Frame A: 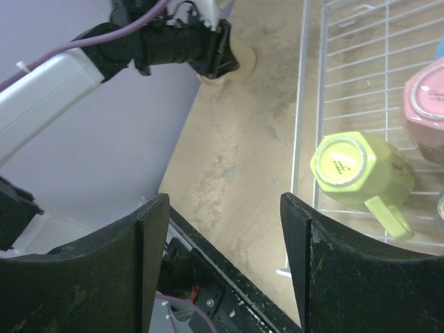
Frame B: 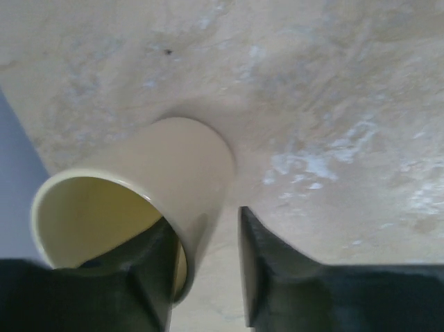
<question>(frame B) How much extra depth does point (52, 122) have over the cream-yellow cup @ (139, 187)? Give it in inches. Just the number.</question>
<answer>4.8</answer>
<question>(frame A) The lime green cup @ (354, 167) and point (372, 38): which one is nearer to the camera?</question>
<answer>lime green cup @ (354, 167)</answer>
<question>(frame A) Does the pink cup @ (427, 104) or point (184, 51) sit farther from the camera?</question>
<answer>point (184, 51)</answer>
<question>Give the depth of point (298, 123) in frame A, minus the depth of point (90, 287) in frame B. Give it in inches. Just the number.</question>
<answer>12.4</answer>
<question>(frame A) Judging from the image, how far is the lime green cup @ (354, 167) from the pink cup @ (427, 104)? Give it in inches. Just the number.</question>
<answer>2.9</answer>
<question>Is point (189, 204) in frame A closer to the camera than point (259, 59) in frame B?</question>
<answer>no</answer>
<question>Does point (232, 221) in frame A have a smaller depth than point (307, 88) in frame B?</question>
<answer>no</answer>
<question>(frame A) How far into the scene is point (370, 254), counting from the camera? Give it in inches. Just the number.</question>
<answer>2.6</answer>
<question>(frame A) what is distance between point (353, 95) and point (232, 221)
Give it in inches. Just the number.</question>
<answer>12.3</answer>
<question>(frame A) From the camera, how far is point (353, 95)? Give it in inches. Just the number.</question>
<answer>16.5</answer>
